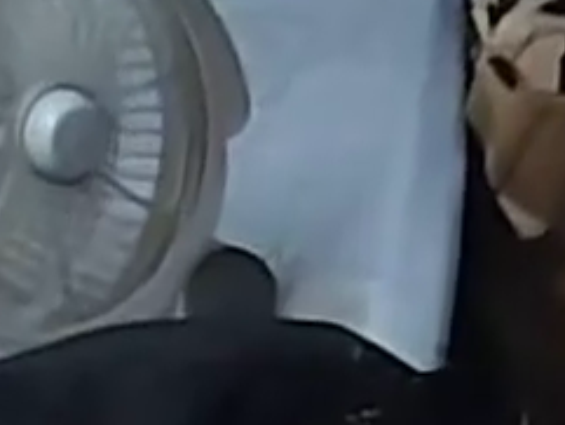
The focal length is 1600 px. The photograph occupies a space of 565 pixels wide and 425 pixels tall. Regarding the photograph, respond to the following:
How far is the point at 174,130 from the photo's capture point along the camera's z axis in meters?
0.755

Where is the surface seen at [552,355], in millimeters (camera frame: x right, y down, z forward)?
(172, 91, 1028)

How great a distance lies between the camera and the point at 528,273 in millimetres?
1003

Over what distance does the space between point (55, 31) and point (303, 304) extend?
0.181m

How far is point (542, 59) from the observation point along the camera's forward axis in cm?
114.9

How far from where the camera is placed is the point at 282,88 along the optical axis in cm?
106.7

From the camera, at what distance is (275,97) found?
3.444 feet

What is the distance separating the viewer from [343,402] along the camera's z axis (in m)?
0.568

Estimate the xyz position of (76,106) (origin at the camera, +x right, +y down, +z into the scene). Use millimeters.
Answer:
(-88, -45, 685)

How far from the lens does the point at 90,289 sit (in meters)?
0.780

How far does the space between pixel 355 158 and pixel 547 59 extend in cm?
20.5

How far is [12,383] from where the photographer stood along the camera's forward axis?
58.5cm

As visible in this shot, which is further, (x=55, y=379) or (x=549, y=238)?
(x=549, y=238)

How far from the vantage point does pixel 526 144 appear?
0.976 metres

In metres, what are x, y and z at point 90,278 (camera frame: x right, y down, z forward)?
(-0.093, 0.032, 0.785)

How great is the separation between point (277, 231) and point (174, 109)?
22.8 centimetres

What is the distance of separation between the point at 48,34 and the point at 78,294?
12.6cm

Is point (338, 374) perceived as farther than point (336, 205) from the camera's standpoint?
No

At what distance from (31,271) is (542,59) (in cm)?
50.7

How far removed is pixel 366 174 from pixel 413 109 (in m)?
0.078
